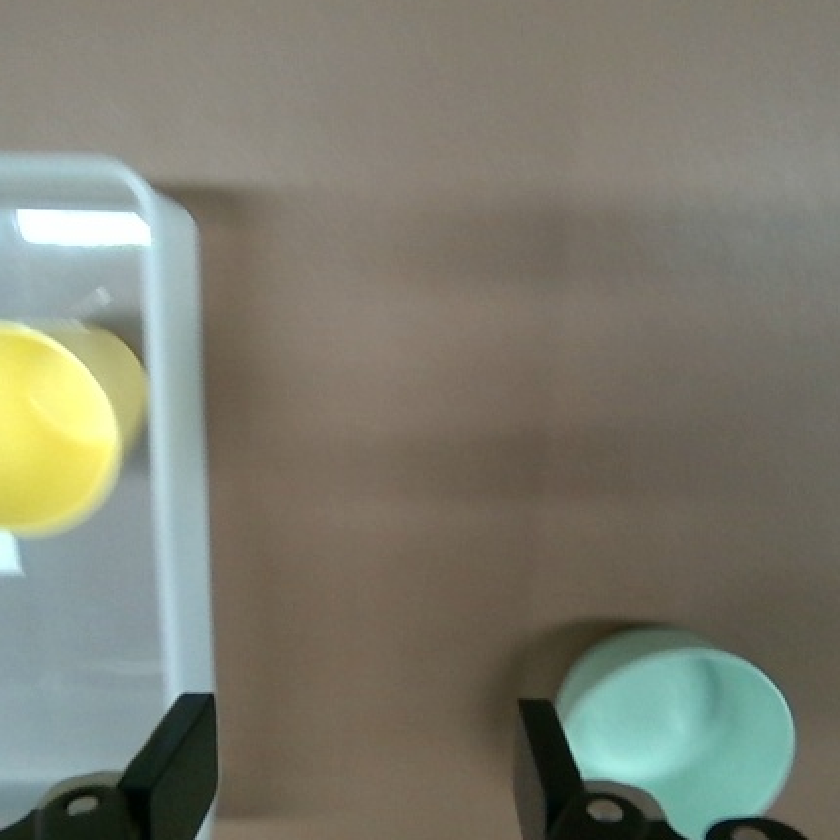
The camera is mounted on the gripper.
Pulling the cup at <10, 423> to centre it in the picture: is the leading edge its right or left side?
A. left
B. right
B
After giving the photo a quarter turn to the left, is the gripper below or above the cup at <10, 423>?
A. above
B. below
A
